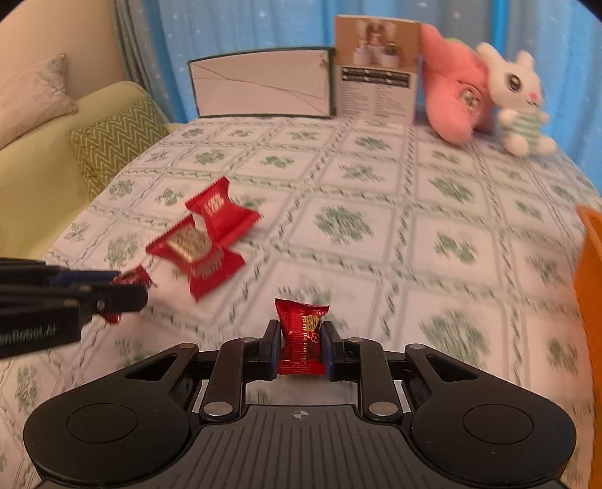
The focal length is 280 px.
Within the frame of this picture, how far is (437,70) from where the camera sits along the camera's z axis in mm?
338

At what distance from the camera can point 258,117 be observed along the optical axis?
460 mm

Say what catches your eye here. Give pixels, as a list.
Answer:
- pale yellow-green sofa (34, 169)

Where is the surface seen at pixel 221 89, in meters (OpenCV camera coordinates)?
(-0.147, -0.321, 0.444)

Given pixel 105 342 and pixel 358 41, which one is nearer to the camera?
pixel 105 342

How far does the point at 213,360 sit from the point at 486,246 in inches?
9.36

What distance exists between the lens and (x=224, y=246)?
0.225 meters

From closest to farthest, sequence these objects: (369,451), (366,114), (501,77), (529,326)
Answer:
(369,451)
(529,326)
(501,77)
(366,114)

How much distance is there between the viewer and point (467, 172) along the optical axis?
295 mm

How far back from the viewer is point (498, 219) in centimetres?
23.5

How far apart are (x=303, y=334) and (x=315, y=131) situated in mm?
347

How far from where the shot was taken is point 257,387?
155 millimetres

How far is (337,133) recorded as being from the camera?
0.383 metres

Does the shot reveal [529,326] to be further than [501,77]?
No

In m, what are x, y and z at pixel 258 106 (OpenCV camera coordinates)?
(-0.073, -0.277, 0.449)

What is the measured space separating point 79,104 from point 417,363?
1.438 meters

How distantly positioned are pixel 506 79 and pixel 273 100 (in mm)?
393

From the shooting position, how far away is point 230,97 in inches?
17.74
